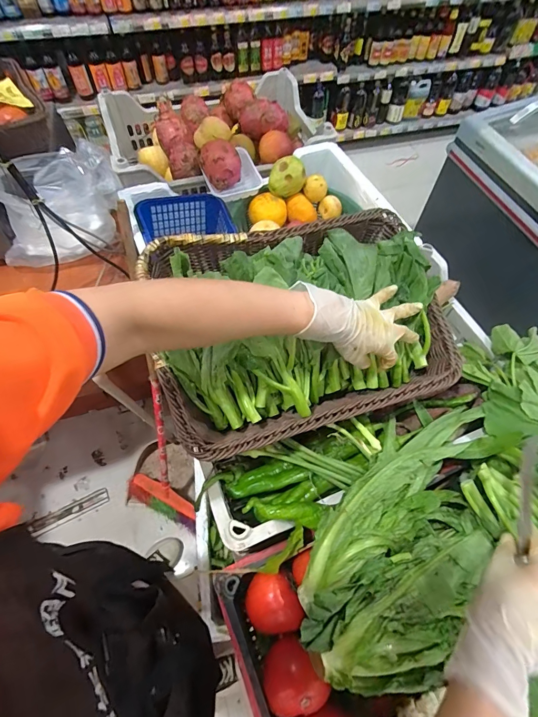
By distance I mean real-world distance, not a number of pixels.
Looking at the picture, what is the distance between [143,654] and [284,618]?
162mm

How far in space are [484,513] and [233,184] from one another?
2.499 feet

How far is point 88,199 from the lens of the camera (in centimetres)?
77.8

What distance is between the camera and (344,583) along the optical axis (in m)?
0.38

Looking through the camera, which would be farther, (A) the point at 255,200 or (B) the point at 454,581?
(A) the point at 255,200

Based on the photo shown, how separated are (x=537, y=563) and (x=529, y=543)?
2.6cm

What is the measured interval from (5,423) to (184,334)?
0.14 meters

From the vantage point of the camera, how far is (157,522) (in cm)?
131.6

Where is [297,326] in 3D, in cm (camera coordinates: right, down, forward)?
(2.9, -3.3, 36.7)

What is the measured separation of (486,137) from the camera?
56.80 inches

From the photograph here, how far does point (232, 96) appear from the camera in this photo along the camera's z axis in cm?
93.9

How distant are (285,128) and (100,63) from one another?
5.712 feet

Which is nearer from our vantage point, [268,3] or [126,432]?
[126,432]

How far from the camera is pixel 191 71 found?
6.868ft

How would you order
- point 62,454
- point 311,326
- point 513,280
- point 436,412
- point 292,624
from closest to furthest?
1. point 311,326
2. point 292,624
3. point 436,412
4. point 62,454
5. point 513,280

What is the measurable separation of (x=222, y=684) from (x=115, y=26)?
2.83 meters

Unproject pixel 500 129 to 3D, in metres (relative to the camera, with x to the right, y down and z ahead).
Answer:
(0.925, -0.917, 1.431)

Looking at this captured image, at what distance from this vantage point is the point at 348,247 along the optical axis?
45.6cm

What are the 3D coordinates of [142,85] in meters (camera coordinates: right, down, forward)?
(-0.746, -1.612, 2.109)

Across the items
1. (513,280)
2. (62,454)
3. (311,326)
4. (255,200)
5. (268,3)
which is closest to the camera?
(311,326)

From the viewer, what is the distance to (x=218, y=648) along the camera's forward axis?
3.609 ft

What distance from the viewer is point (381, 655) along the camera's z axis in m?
0.35

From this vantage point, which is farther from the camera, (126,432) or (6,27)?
(6,27)
